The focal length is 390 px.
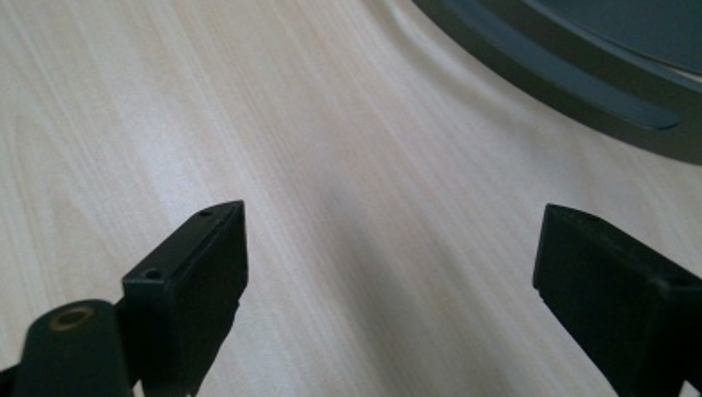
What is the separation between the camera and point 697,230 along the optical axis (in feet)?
0.450

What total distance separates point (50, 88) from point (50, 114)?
0.040 ft

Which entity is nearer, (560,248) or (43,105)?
(560,248)

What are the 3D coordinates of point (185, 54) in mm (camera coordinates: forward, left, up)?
(163, 70, 61)

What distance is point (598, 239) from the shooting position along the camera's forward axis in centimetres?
7.5

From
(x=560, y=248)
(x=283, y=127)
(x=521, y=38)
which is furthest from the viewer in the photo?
(x=283, y=127)

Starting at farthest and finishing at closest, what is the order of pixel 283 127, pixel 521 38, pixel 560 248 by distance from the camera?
pixel 283 127 → pixel 521 38 → pixel 560 248

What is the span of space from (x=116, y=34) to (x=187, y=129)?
0.056 metres

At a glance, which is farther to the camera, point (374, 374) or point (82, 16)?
point (82, 16)

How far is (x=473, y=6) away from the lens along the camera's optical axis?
0.136 m

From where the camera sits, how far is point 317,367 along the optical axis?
14.1 centimetres

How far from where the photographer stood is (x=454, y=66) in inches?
6.03

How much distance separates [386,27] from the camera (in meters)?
0.158

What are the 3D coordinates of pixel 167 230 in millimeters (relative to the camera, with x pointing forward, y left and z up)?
(152, 72, -12)

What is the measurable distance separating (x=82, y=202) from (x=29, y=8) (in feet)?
0.309

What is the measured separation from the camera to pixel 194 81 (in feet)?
0.526

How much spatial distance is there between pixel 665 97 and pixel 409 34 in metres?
0.090

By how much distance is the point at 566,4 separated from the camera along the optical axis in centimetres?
15.3

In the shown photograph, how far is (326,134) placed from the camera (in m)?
0.153

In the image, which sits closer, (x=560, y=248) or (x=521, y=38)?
(x=560, y=248)

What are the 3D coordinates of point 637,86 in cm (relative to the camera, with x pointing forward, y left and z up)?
(11.5, -8.6, 3.4)

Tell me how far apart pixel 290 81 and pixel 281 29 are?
0.93 inches

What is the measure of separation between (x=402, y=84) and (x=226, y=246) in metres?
0.101
